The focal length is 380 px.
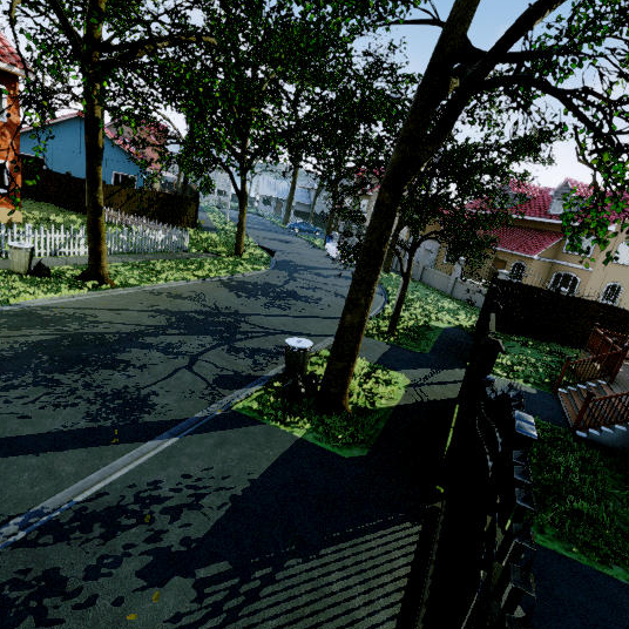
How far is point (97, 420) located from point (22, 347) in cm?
327

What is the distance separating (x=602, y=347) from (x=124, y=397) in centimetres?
1384

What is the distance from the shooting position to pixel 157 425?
21.3ft

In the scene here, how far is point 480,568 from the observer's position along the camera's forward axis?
208 centimetres

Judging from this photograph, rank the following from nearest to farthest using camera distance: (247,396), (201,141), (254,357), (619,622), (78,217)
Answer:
(619,622)
(247,396)
(254,357)
(201,141)
(78,217)

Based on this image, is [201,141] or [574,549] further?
[201,141]

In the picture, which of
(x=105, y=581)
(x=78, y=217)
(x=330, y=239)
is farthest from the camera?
(x=330, y=239)

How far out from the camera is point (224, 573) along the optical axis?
414 cm

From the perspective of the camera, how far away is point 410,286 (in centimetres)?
2450

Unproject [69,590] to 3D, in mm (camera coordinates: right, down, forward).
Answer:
(-2423, 2742, 3726)

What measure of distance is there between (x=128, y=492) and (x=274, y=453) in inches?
86.2

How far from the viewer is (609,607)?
14.9 ft

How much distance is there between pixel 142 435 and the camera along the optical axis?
618 cm

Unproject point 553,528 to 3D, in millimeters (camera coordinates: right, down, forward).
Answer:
(3644, 3272, 5689)

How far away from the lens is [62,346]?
8386mm

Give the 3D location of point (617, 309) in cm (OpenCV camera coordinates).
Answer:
(1233, -20, 1518)

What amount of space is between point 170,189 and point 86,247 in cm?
4666

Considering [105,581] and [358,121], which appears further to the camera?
[358,121]

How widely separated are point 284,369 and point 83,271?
826cm

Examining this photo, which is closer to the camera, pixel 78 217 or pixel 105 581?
pixel 105 581

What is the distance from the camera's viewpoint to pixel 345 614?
3.96 meters

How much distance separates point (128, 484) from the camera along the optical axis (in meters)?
5.17

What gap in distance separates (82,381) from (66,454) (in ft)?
6.99
